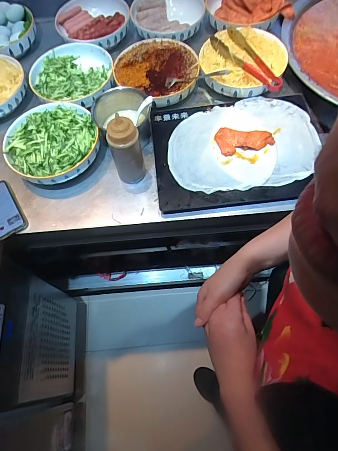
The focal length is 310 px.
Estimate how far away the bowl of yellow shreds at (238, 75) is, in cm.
84.0
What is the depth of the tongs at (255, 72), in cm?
82.0
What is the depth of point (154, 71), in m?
0.840
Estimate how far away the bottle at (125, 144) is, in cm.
69.2
